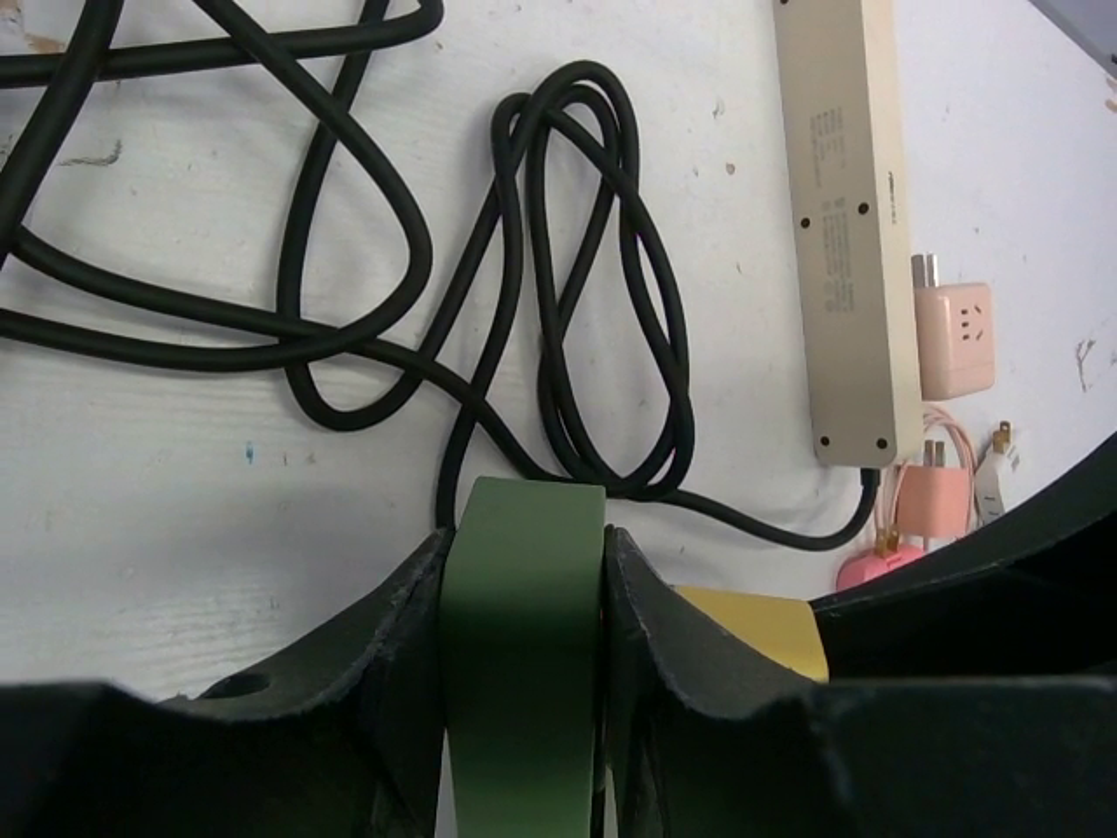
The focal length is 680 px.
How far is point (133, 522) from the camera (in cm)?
18.9
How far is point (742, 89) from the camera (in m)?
0.328
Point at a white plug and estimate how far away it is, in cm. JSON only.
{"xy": [999, 493], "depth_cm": 45.2}
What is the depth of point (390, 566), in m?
0.232
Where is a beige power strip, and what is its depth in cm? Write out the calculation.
Position in the image: (840, 68)
Opposite edges: (796, 236), (905, 227)
Span in the image = √((905 - 796)² + (236 - 227)²) = 109 px
Physical span ≈ 5.1 cm
Depth = focal length × physical span / span in the image = 680 × 5.1 / 109 = 31.8 cm
